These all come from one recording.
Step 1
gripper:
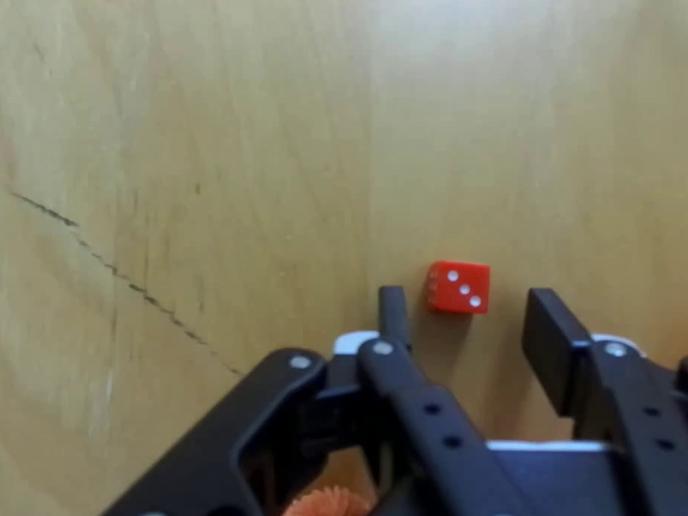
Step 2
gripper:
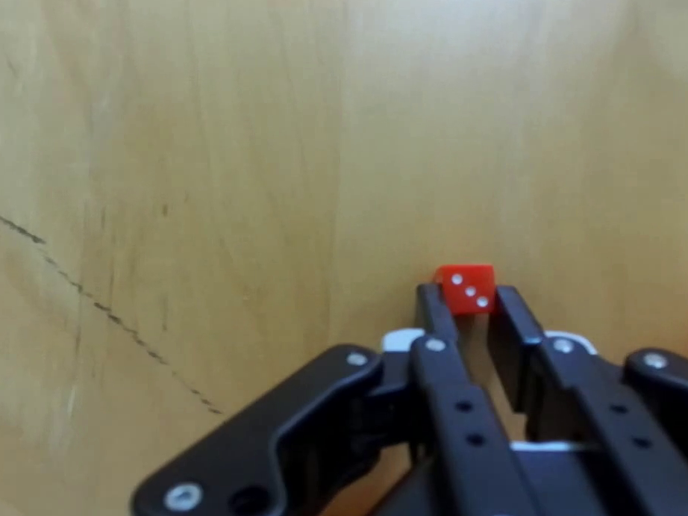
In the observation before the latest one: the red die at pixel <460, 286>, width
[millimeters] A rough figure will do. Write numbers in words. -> Nineteen millimetres
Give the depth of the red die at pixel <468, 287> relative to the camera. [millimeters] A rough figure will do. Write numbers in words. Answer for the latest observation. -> One hundred sixty-seven millimetres
